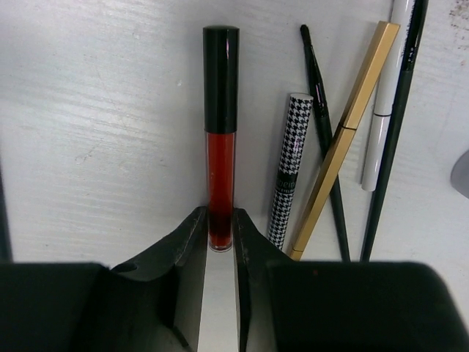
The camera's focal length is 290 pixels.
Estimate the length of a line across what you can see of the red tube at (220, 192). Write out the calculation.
True size: about 1.1 cm
Edges: (209, 192), (232, 192)
Size in pixels = 232 - 209 = 23 px
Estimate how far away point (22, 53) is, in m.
0.10
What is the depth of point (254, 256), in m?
0.08
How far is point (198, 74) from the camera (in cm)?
11.4
